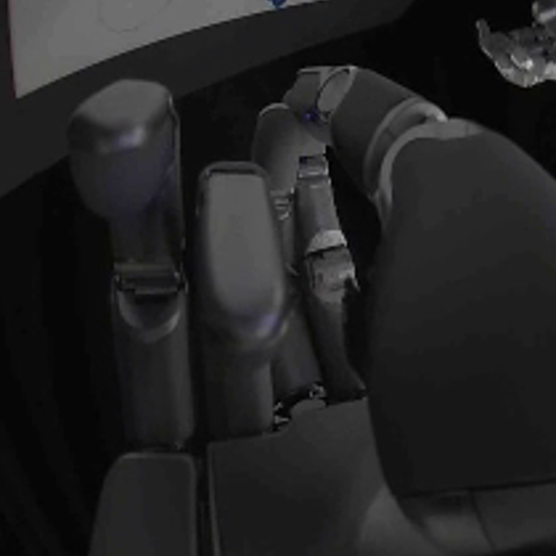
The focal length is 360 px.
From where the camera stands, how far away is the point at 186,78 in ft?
1.195

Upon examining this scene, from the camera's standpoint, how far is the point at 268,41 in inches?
16.64

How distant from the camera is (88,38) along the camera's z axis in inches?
8.08

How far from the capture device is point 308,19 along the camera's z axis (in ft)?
1.448

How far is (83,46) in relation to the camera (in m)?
0.209

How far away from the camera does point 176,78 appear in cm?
35.0

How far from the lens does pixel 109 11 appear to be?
0.196 m
